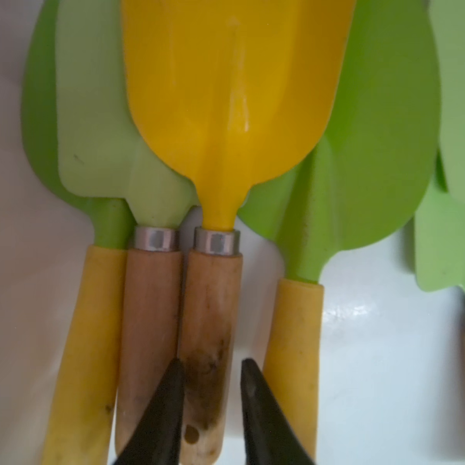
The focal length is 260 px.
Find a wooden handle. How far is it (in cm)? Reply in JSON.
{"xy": [212, 290], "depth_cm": 9.0}
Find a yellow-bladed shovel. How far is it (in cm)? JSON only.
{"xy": [224, 100], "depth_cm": 8.4}
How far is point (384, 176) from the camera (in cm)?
9.0
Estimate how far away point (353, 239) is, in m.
0.10
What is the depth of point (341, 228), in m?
0.10
